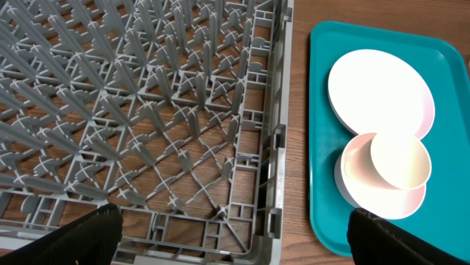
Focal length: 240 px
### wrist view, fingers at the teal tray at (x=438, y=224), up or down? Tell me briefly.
Down from the camera's view.

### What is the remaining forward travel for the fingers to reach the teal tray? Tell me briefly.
188 mm from the fingertips.

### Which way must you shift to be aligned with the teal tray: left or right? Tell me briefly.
Looks like right.

